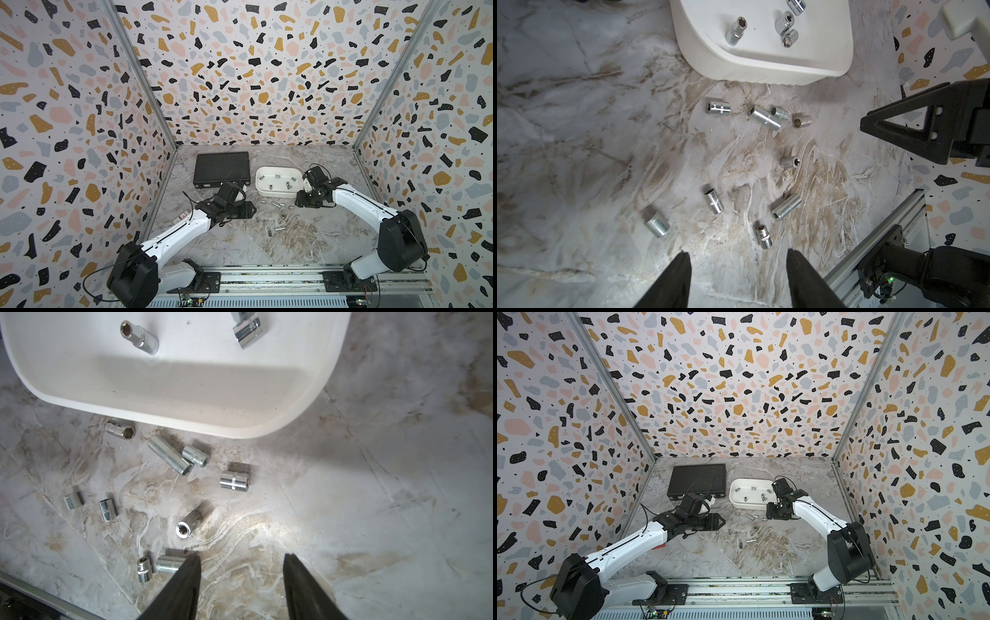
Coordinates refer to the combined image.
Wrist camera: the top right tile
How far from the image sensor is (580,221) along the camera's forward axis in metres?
0.144

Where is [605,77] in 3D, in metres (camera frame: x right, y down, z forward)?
(-0.127, -0.065, 0.161)

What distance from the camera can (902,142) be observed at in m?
0.191

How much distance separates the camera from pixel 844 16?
26.0cm

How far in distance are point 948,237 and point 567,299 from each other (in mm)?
873

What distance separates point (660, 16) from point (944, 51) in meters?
0.688

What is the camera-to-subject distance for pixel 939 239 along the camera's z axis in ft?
1.814

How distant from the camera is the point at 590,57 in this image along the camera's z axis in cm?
15.7

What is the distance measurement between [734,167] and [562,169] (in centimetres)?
16.0

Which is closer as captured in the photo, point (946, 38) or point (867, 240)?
point (867, 240)

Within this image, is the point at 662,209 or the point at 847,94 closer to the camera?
the point at 662,209

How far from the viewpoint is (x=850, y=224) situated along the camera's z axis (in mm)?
350

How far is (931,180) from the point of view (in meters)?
0.545

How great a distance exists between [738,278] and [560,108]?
24.3 centimetres

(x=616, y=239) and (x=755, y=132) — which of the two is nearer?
(x=616, y=239)

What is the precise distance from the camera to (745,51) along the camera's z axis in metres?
0.241

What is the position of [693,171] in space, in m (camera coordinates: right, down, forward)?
(-0.056, 0.019, 0.197)

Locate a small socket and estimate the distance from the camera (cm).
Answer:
(764,236), 22.5 cm
